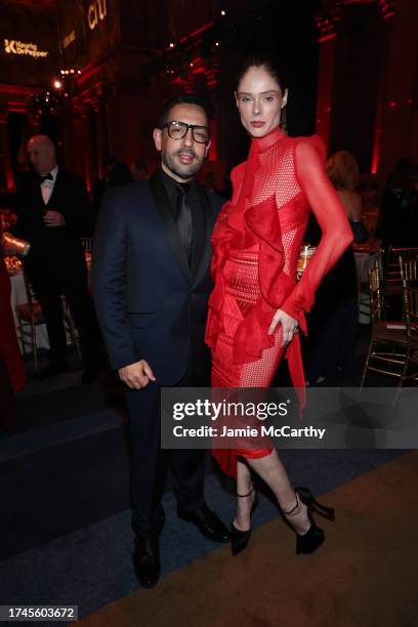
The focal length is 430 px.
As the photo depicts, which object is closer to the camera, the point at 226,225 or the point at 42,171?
the point at 226,225

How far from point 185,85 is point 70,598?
14.4 meters

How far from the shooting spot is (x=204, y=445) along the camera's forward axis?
210 cm

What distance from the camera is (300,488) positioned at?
2158 millimetres

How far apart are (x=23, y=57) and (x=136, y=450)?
20608 millimetres

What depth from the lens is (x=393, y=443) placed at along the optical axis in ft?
9.45

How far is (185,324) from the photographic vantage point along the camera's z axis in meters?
1.71

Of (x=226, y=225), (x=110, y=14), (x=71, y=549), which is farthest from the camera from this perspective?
(x=110, y=14)

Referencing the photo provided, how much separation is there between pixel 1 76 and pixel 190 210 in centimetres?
2015

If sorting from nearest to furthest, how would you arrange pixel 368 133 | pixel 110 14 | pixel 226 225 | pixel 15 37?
pixel 226 225 → pixel 368 133 → pixel 110 14 → pixel 15 37

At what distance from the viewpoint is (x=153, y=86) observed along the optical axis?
14.2 metres

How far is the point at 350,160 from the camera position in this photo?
3.76 meters

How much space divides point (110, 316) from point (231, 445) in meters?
0.73

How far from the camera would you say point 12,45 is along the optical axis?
1720 centimetres

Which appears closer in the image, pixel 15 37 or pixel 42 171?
pixel 42 171

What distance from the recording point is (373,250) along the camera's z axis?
485 centimetres

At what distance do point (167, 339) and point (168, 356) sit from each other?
0.07 meters

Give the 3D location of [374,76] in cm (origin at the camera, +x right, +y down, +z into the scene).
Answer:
(381, -547, 998)

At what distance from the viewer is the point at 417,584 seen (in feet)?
5.97

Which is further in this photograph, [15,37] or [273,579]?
[15,37]

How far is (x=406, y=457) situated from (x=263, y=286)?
190 centimetres

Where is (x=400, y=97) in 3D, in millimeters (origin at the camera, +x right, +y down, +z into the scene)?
(3879, -4379, 8789)

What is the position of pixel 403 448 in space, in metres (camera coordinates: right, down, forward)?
(1.27, 0.88, 2.83)
